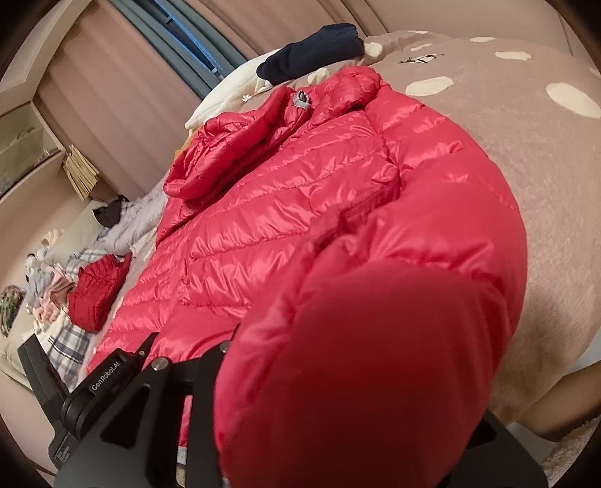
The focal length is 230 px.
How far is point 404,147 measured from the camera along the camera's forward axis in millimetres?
126

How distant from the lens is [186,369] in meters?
0.07

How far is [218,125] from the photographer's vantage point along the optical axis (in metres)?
0.28

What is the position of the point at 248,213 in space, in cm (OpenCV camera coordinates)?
(-3.7, -2.4, 16.2)

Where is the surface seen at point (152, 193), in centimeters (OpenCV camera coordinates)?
(-87.2, -31.1, 112.8)

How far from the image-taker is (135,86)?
981 millimetres

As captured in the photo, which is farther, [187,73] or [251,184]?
[187,73]

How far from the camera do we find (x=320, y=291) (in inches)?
3.26

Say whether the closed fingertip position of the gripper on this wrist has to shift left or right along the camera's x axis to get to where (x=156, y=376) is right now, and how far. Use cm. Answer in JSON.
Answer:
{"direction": "left", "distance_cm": 5.5}

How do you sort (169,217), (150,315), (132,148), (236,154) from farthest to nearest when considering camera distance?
(132,148) → (169,217) → (236,154) → (150,315)

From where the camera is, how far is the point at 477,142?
0.11 metres

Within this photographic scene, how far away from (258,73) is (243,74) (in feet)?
0.56

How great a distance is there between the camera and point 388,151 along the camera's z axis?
0.14 meters

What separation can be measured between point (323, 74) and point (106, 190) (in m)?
1.92

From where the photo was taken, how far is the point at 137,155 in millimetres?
1302

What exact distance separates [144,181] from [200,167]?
1657 millimetres

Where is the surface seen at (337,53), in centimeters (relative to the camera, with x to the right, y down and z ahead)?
(10.4, -54.0, 47.3)

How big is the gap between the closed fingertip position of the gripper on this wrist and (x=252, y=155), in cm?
19.7

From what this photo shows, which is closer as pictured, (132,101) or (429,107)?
(429,107)

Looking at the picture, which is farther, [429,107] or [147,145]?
[147,145]

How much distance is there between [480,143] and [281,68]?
0.67 meters

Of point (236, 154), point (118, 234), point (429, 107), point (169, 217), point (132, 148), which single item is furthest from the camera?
point (132, 148)

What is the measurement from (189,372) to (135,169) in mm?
1883

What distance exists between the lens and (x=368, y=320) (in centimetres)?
6.1

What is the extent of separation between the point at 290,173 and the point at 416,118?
0.359ft

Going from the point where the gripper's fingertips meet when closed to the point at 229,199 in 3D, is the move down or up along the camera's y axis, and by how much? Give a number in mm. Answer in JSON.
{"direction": "up", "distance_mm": 79}

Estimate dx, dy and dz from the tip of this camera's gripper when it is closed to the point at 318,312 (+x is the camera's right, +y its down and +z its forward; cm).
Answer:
(0.5, -1.4, -5.5)
